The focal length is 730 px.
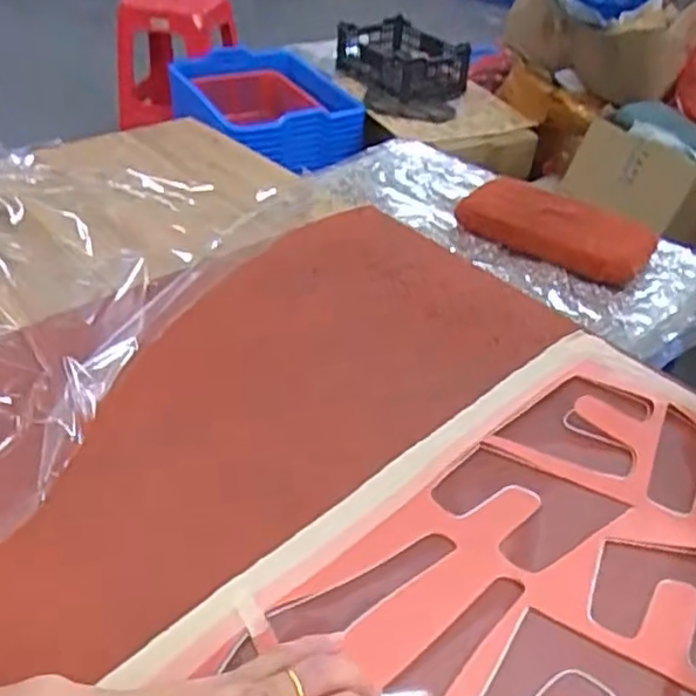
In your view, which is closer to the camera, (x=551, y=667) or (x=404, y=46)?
(x=551, y=667)

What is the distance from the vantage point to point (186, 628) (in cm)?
40.7

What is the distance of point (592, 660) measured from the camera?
1.314ft

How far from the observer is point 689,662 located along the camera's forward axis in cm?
40.5

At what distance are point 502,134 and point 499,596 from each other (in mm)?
1672

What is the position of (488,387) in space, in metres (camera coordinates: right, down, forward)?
(0.112, 0.031, 0.582)

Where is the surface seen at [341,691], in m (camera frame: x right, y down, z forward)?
(-0.003, 0.153, 0.325)

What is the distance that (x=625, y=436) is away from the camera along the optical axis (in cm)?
53.6

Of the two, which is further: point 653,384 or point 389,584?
point 653,384

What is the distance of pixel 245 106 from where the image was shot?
2496 mm

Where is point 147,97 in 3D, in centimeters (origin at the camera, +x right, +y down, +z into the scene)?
(-70.2, -87.6, 262.5)

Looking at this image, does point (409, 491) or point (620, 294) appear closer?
point (409, 491)

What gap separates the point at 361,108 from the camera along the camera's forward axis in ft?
6.753

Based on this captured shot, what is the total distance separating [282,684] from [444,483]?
0.207 m

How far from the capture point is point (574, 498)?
49.5cm

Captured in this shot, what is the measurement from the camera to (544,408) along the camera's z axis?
22.14 inches

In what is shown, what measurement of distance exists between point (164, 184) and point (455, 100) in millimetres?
1521

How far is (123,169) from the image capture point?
0.843 metres

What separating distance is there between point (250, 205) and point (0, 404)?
13.16 inches

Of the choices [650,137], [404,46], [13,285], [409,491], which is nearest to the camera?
[409,491]

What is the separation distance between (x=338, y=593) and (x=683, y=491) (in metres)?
0.252

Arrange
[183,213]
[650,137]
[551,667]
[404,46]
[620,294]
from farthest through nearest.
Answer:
[404,46] > [650,137] > [620,294] > [183,213] > [551,667]

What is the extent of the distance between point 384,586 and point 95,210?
1.788 ft
